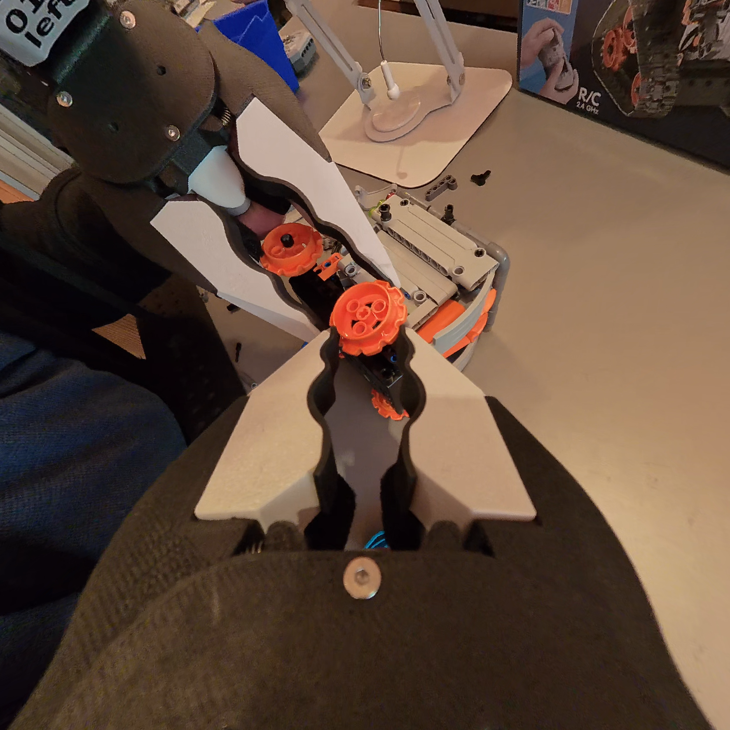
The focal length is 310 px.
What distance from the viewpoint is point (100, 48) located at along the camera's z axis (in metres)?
0.124

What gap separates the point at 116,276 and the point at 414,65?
0.448 metres

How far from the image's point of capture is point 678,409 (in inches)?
7.63

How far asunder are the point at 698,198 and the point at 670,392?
0.152m

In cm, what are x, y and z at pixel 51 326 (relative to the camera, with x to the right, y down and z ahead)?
(-23.8, -2.9, 23.8)

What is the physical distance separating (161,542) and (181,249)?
12.9cm

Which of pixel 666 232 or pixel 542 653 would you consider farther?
pixel 666 232

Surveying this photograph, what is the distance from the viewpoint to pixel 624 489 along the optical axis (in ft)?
0.629

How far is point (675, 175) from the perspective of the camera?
239mm

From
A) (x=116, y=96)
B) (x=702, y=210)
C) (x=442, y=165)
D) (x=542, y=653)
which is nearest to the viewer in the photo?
(x=542, y=653)

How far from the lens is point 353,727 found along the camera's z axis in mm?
37

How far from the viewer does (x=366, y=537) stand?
0.797ft

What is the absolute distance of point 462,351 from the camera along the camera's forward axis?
23.4cm

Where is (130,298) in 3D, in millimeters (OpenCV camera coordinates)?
(-242, -69, 324)

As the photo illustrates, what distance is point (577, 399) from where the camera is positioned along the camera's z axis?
217mm

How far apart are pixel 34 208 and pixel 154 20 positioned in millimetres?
231

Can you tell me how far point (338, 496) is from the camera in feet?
0.858

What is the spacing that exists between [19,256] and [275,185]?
0.836 feet

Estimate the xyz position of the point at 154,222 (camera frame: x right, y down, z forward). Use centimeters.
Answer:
(-9.4, -6.4, 14.0)

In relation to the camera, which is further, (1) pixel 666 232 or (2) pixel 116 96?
(1) pixel 666 232

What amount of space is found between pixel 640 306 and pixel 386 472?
0.723 feet

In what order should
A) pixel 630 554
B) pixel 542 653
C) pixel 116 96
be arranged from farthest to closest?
1. pixel 630 554
2. pixel 116 96
3. pixel 542 653

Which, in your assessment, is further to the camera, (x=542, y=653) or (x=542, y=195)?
(x=542, y=195)
